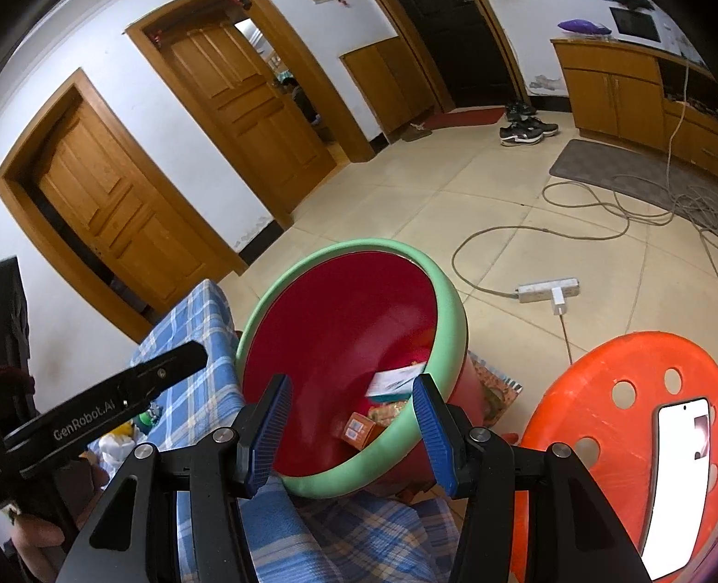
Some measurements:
Estimate depth: pixel (416, 95). Give it in m. Use a full sentence. -> The range from the camera to pixel (416, 95) is 2.11 m.
In terms of distance from the camera, by what margin does pixel (203, 267) exceed pixel (251, 303) (m)? Use a full sentence. -> The depth of pixel (203, 267) minus the depth of pixel (251, 303) comes out to 0.40 m.
How far into the scene is pixel (300, 125), counting from the camera (m)? Use a full sentence. -> Pixel (300, 125) is at a depth of 2.15 m.
Guess how far pixel (461, 121) is from the lens. Give it in m. Use a full sentence. -> Along the camera's viewing axis, pixel (461, 121) is 1.89 m out.
Relative to pixel (208, 293), how far back does pixel (197, 158) sit (m)? Use a full sentence. -> Pixel (197, 158) sits deeper in the scene than pixel (208, 293), by 1.03 m.
Tell me the distance between pixel (416, 95) and pixel (461, 121). Give it in m. Use a full sentence. -> Pixel (416, 95) and pixel (461, 121) sit about 0.57 m from each other.
Give the 3D distance separating pixel (251, 303) and pixel (197, 158). Give it in m. Use a full sentence. -> Measured in 3D, the distance from pixel (251, 303) to pixel (197, 158) is 1.01 m.
